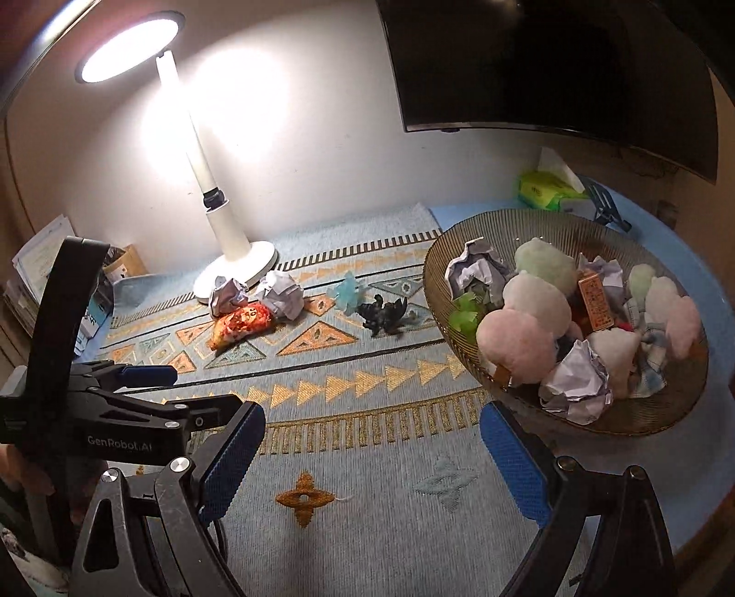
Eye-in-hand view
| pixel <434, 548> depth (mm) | 133 |
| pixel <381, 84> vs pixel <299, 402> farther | pixel <381, 84> |
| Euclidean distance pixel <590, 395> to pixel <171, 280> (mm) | 697 |
